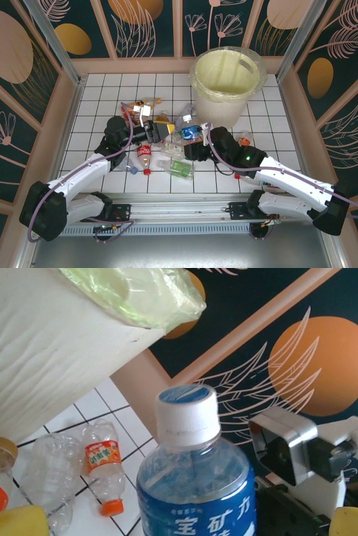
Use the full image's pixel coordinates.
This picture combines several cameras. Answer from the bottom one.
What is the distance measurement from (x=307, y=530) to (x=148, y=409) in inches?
25.07

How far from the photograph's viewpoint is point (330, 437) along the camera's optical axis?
169 mm

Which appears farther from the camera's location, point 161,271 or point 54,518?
point 54,518

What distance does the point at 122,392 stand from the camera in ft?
2.613

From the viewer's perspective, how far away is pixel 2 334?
0.812 ft

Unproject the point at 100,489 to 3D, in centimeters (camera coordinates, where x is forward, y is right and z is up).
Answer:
(45.4, -12.4, -13.9)

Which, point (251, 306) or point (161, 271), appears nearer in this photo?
point (161, 271)

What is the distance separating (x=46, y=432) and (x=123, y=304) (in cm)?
29.3

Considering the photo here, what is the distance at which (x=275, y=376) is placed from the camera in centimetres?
69.7

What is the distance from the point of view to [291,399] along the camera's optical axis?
694 millimetres

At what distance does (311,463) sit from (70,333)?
8.58 inches

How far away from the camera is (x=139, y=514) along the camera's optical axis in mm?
503

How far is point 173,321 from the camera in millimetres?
286

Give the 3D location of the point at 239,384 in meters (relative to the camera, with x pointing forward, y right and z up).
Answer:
(0.722, 0.153, 0.044)

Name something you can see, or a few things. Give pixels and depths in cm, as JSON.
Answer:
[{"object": "small orange-labelled bottle", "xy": [102, 461], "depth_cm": 44.4}, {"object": "crinkled translucent yellowish bag", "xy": [135, 276], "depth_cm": 22.5}]

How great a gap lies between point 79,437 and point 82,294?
325 mm

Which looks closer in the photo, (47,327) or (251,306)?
(47,327)

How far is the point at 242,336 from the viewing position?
0.705 m
